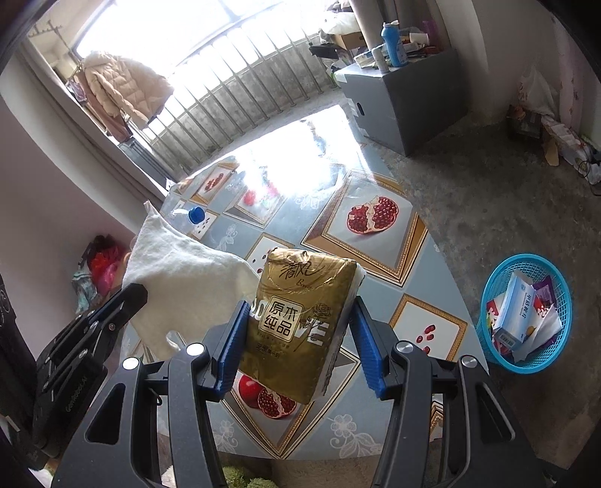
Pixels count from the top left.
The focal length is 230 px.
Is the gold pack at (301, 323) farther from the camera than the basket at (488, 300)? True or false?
false
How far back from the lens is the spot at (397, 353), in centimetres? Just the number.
7
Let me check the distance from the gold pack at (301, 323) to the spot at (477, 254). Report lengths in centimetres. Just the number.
72
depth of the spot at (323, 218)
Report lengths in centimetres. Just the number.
29
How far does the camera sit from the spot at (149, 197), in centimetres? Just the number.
122
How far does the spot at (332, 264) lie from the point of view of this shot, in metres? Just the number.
0.11
